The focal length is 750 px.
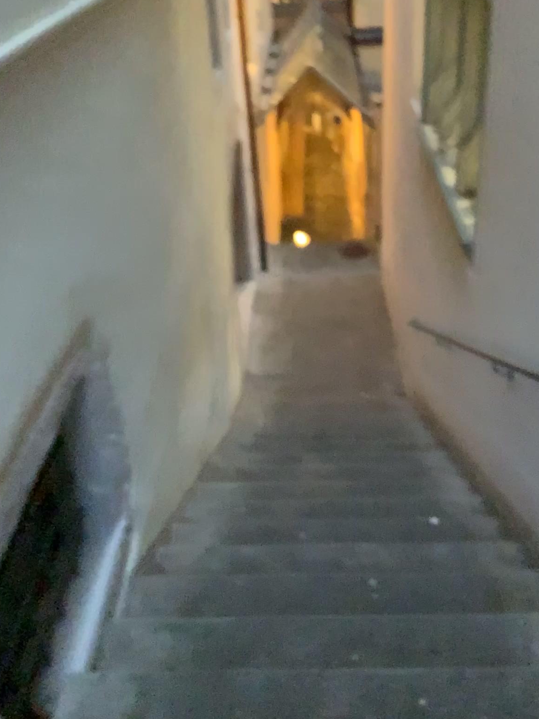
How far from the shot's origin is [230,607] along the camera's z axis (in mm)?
2763

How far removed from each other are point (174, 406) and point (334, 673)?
183 cm

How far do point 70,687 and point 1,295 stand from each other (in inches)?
48.9

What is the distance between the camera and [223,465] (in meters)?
5.01

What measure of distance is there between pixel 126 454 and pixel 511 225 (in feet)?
6.20

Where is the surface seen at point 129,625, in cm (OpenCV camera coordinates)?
(-49, 93, 268)

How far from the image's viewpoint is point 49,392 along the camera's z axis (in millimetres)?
2103

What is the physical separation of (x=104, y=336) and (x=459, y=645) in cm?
156

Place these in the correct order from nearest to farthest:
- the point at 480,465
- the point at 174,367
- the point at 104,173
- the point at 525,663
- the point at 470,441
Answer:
the point at 525,663 < the point at 104,173 < the point at 174,367 < the point at 480,465 < the point at 470,441

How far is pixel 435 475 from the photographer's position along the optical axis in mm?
4415

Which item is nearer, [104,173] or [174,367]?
[104,173]

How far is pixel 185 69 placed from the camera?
4.22 meters

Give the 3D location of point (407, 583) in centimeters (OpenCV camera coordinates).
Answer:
(53, 85, 290)

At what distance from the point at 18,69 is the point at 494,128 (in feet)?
7.71

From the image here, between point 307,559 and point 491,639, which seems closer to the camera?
point 491,639

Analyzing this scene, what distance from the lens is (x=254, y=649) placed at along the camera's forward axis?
2.48 meters

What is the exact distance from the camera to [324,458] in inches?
197

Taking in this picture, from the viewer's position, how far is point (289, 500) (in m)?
4.12

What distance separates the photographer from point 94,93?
2523 mm

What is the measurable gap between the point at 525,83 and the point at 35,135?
1.95m

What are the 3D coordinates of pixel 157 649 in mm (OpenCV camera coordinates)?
(-366, 946, 2506)

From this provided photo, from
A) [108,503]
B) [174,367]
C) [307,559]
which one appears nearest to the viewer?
[108,503]

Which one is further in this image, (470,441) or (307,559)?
(470,441)
